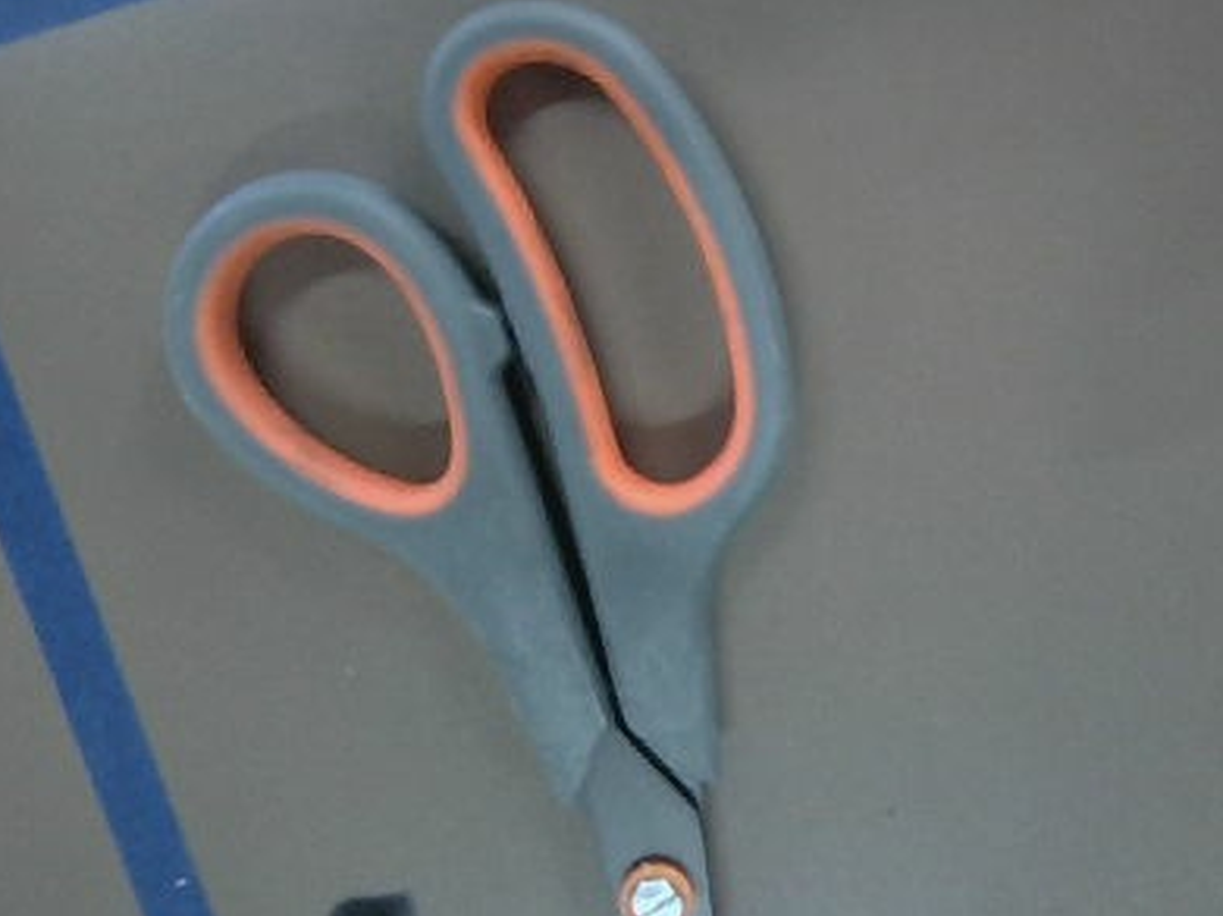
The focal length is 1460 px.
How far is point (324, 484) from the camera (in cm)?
18.4
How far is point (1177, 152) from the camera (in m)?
0.179
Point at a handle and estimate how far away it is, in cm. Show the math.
Position in the image: (650, 534)
Opposite edges: (544, 413), (782, 332)
Apparent size = sqrt((782 - 544)^2 + (413 - 332)^2) = 251 px
Real size: about 3.1 cm
Distance = focal length * real size / apparent size = 1460 * 3.1 / 251 = 18.0 cm
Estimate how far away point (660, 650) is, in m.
0.187
